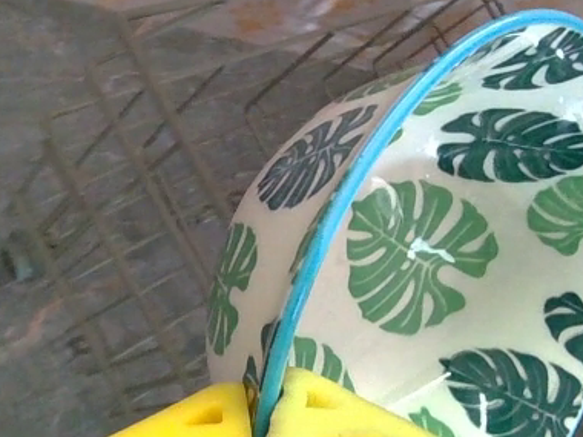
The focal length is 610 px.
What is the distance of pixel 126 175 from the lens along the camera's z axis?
0.48m

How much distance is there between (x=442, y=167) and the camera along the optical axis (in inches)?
6.09

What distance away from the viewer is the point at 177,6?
0.53 metres

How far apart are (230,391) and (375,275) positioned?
8.0 centimetres

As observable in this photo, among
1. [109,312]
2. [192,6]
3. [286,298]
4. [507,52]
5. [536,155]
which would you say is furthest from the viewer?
[192,6]

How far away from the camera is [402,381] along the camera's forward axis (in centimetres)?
16.4

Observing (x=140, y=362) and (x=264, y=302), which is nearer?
(x=264, y=302)

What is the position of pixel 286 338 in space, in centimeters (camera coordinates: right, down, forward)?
(-0.1, 1.5, 7.9)

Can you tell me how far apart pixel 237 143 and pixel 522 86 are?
0.44m

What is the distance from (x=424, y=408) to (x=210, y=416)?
0.10 metres

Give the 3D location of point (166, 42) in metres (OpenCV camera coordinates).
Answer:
(-0.117, -0.165, 0.550)

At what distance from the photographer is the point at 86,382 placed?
0.41m

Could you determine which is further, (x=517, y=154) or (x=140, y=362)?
(x=140, y=362)

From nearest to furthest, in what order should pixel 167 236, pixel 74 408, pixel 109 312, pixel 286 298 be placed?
pixel 286 298
pixel 74 408
pixel 109 312
pixel 167 236

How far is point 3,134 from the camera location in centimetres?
43.2

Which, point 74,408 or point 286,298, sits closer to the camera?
point 286,298

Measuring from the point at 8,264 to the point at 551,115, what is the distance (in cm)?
37.1

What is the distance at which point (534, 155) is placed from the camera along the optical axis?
0.15 meters

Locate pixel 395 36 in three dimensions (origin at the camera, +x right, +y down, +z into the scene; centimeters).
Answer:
(11.3, -20.0, 65.7)

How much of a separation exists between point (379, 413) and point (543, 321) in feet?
0.33

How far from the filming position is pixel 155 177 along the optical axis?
492 millimetres

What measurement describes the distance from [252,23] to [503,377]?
1.623 ft

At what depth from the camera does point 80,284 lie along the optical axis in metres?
0.43
